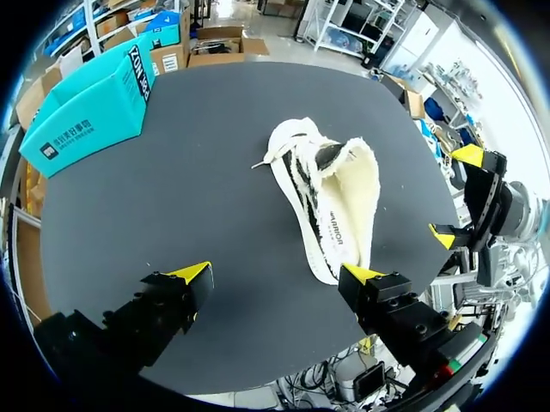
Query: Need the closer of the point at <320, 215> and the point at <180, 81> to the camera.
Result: The point at <320, 215>.
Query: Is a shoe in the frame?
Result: Yes.
